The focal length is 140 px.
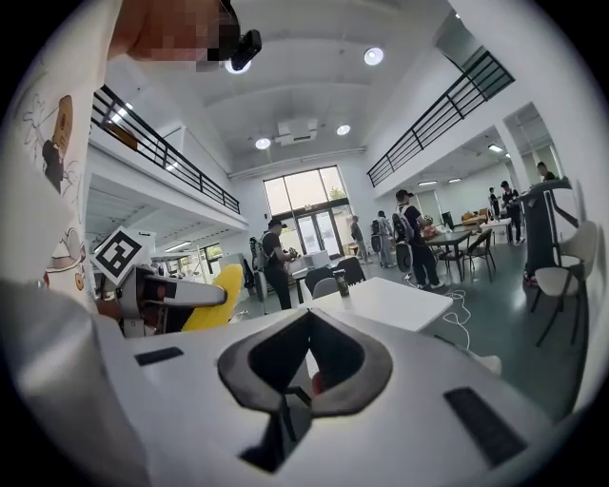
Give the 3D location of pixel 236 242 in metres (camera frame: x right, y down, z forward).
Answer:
(-3.009, 0.109, 5.720)

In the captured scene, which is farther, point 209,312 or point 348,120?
point 348,120

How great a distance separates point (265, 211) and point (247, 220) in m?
0.85

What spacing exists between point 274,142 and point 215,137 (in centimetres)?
229.9

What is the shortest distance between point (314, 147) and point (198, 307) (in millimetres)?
7183

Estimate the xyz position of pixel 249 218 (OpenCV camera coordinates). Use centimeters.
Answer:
(-245.0, -90.2, 582.0)

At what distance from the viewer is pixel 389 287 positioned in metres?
0.88

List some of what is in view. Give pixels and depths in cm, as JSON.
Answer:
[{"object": "corn cob", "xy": [227, 283], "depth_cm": 18.7}]

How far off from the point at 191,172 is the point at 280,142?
3544 millimetres

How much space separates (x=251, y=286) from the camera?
216.19 inches

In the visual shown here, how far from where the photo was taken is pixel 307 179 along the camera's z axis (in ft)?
20.85

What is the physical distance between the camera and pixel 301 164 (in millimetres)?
6093

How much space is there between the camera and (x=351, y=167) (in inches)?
245.01

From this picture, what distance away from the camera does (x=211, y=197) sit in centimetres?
379.7

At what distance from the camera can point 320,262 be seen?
2408 mm

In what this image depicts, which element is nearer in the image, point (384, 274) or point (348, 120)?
point (384, 274)

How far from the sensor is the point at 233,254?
207.06 inches

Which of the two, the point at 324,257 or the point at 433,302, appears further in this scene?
the point at 324,257
